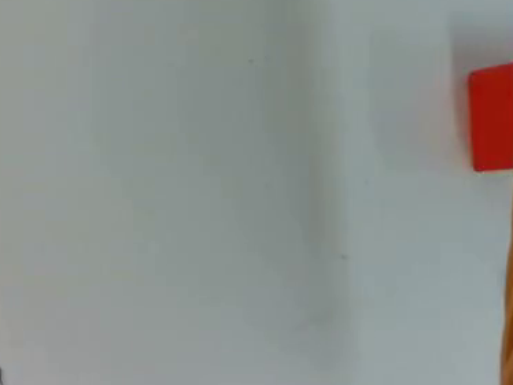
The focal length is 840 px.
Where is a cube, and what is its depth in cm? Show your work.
Location: (493, 117)
Opposite edges: (492, 66), (492, 170)
Size in the image = 170 − 66 = 104 px
Real size ≈ 4.9 cm
Depth = focal length × real size / size in the image = 840 × 4.9 / 104 = 39.6 cm
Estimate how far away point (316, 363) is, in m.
0.365
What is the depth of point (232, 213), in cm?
34.5
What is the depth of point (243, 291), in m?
0.348
